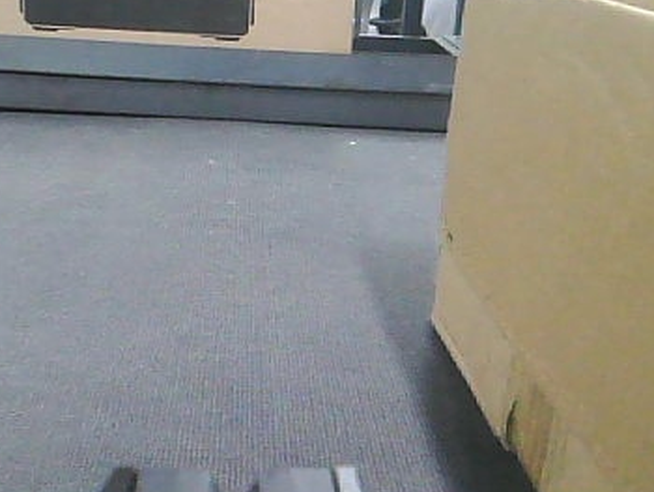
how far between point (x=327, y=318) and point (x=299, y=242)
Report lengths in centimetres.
Approx. 12.9 cm.

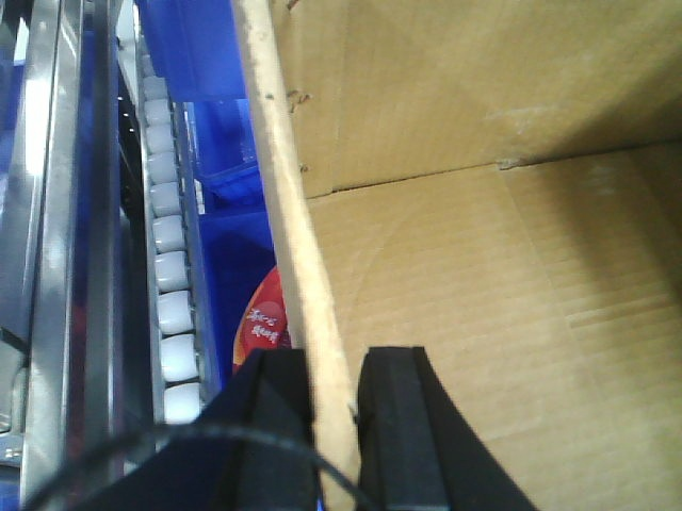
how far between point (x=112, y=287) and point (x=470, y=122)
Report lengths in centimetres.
Approx. 31.3 cm.

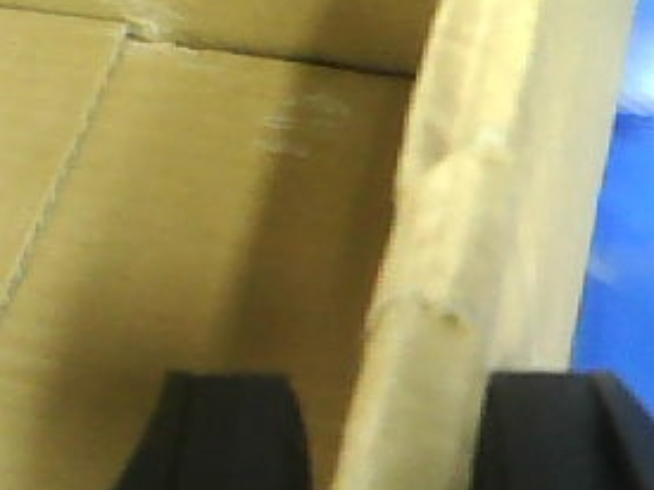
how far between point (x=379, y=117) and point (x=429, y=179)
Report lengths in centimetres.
Approx. 24.4 cm.

